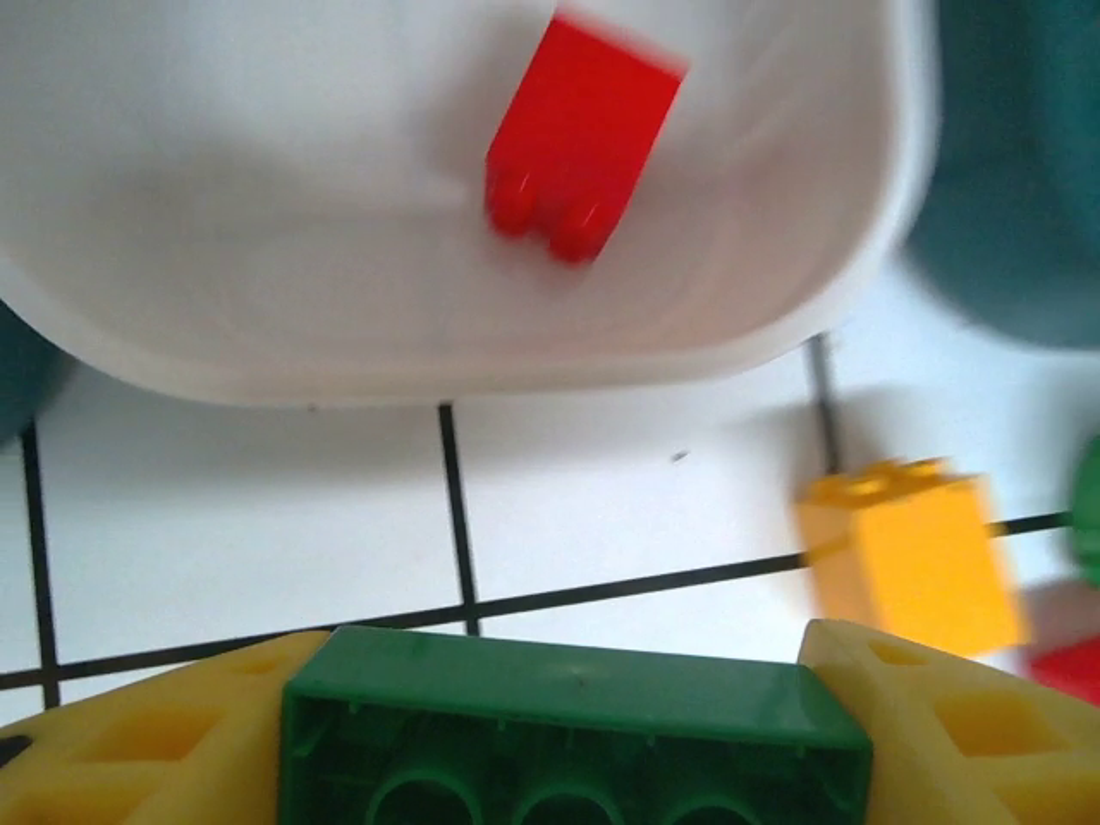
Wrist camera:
The side of the image the yellow lego at (903, 559) must move toward to reach the red lego at (590, 107) is the left.
The horizontal direction the white container at (243, 222) must move in the image to reach the green lego at (409, 729) is right.
Looking at the image, the red lego at (590, 107) is positioned relative to the green lego at (409, 729) in this vertical direction: up.
In image terms, the vertical direction the green lego at (409, 729) must move to reach the white container at (243, 222) is up.
toward the green lego at (409, 729), the camera-relative depth direction for the yellow lego at (903, 559): closer
For the white container at (243, 222) versus the yellow lego at (903, 559) in the camera frame, the vertical direction is up.
toward the red lego at (590, 107), the camera-relative depth direction for the green lego at (409, 729): farther
